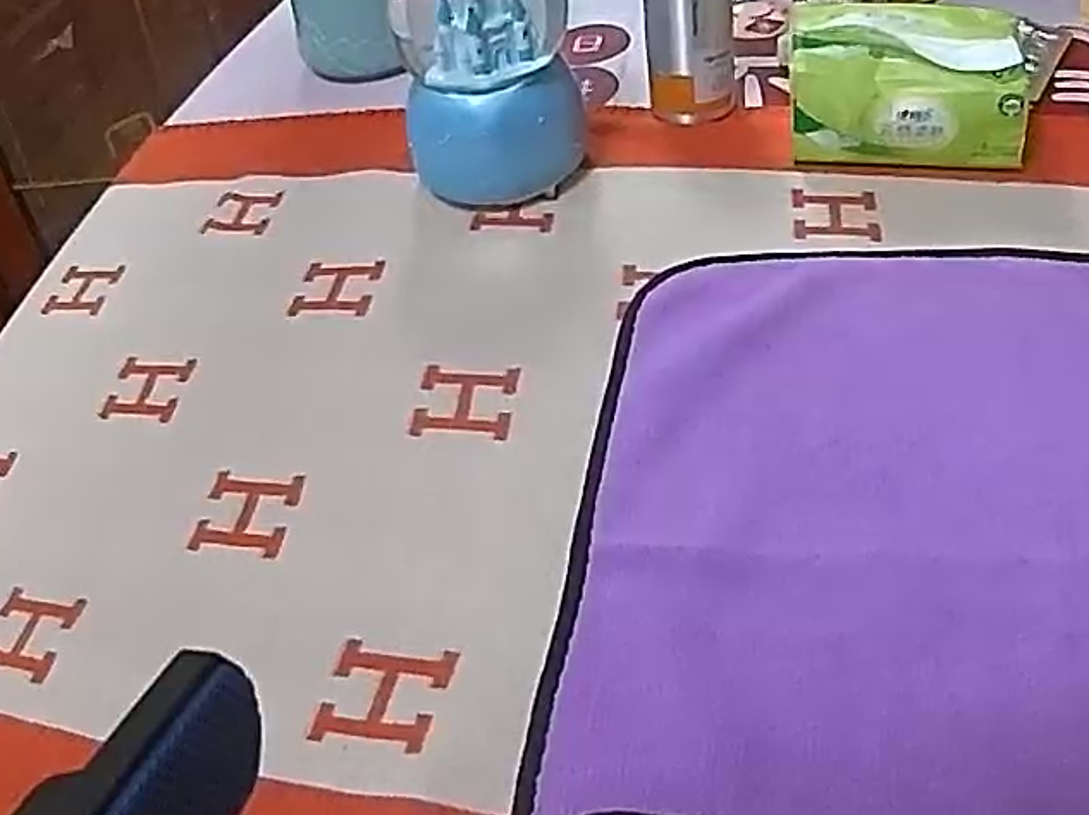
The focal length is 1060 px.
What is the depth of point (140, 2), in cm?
101.5
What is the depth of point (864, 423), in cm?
44.1
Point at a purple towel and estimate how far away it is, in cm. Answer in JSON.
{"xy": [936, 542], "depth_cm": 39.5}
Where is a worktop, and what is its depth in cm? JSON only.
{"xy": [284, 439], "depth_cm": 45.9}
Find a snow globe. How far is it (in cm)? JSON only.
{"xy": [494, 57], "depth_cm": 54.3}
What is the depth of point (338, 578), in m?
0.403
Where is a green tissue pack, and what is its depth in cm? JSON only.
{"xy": [909, 85], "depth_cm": 55.1}
